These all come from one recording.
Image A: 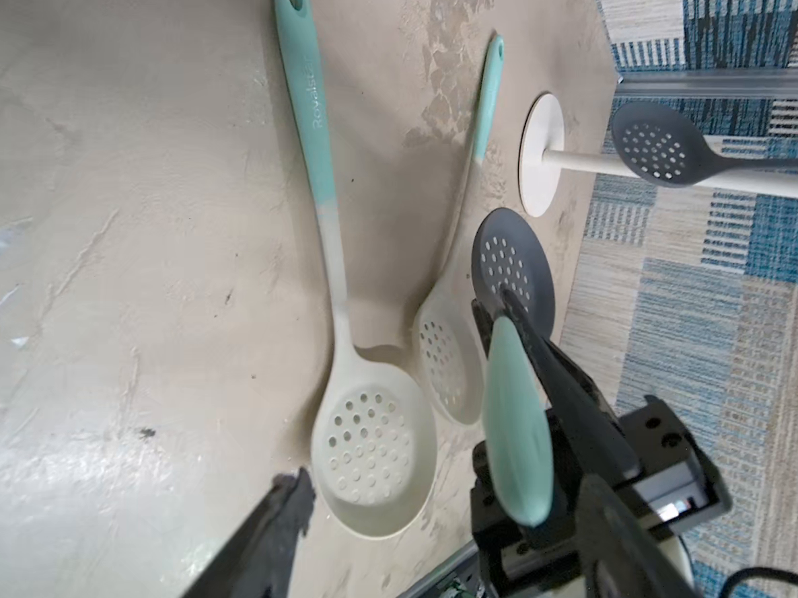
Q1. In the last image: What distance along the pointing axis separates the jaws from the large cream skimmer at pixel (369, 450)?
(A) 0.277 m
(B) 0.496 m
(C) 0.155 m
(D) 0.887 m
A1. (C)

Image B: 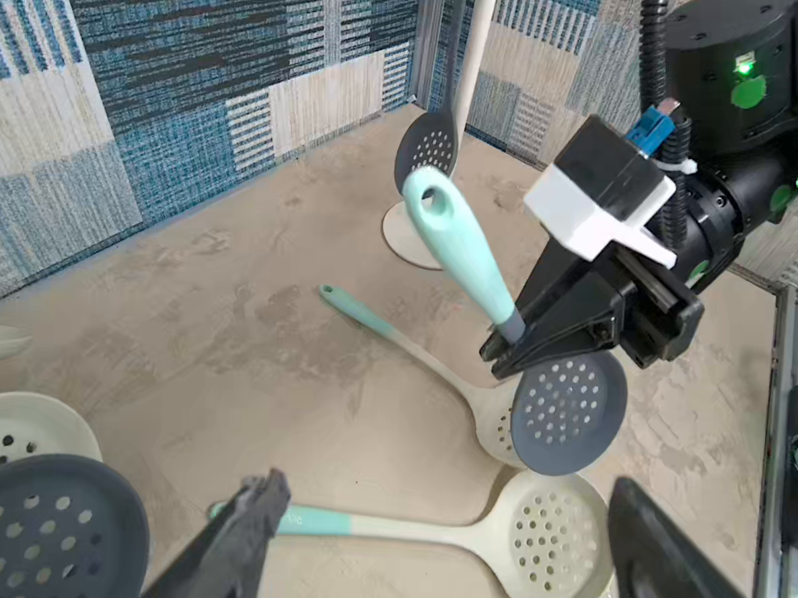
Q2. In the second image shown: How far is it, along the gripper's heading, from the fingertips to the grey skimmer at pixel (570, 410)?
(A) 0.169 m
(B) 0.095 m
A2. (A)

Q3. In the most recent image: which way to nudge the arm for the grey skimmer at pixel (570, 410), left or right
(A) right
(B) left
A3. (A)

